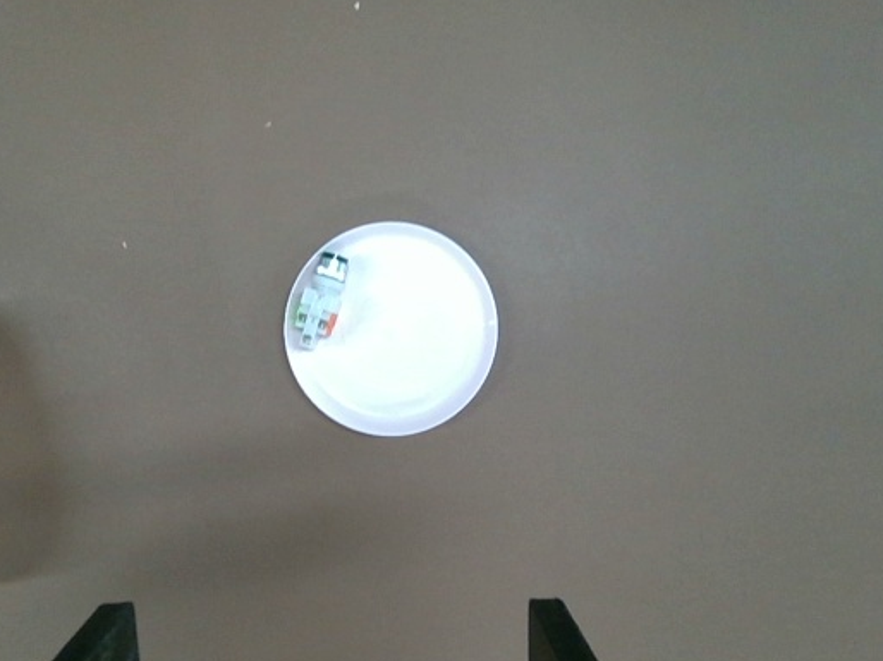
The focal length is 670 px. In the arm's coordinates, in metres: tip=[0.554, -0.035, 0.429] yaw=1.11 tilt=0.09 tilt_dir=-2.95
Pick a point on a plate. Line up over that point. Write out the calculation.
Plate: pixel (404, 359)
Going straight down, the gripper lands at: (386, 418)
Gap right in the image ≈ 0.016 m
Gap up in the image ≈ 0.051 m
Image right, in the arm's axes = (cos(yaw), sin(yaw)) = (cos(1.11), sin(1.11)) = (0.445, 0.896)
Image up, in the arm's axes = (-sin(yaw), cos(yaw)) = (-0.896, 0.445)
Move = gap right · image right + gap up · image up = 0.016 · (0.445, 0.896) + 0.051 · (-0.896, 0.445) = (-0.039, 0.037) m
Goal = tip + move = (0.554, -0.035) + (-0.039, 0.037) = (0.515, 0.002) m
Distance to move = √((-0.039)² + 0.037²) = 0.054 m
Lined up before the move (within 0.02 m)? 0.054 ≥ 0.02, so no
